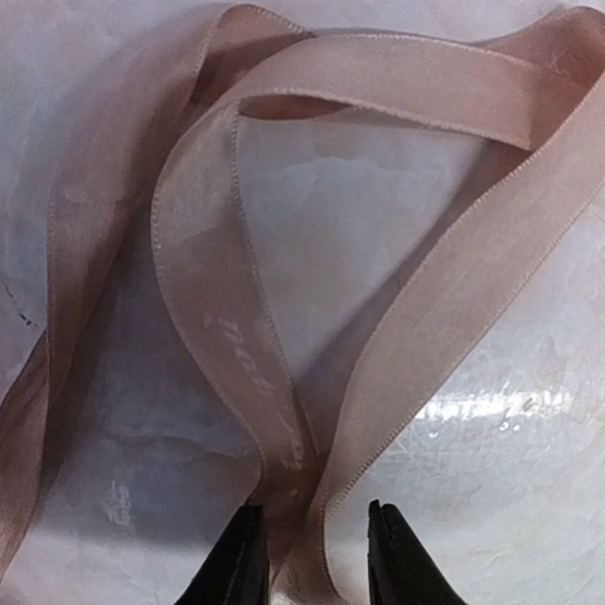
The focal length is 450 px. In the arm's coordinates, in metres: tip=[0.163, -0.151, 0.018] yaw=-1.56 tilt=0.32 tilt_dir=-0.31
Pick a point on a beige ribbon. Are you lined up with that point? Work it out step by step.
Beige ribbon: pixel (557, 91)
Going straight down, the gripper lands at: (310, 492)
Error right in the image ≈ 0.067 m
Error up in the image ≈ 0.103 m
Image right, in the arm's axes = (cos(yaw), sin(yaw)) = (cos(-1.56), sin(-1.56)) = (0.011, -1.000)
Image up, in the arm's axes = (-sin(yaw), cos(yaw)) = (1.000, 0.011)
Move = error right * image right + error up * image up = 0.067 * (0.011, -1.000) + 0.103 * (1.000, 0.011) = (0.104, -0.066) m
New position = tip + move = (0.163, -0.151) + (0.104, -0.066) = (0.267, -0.217) m
Distance to move = sqrt(0.104^2 + (-0.066)^2) = 0.123 m
Lined up (within 0.02 m)? 0.123 >= 0.02, so no
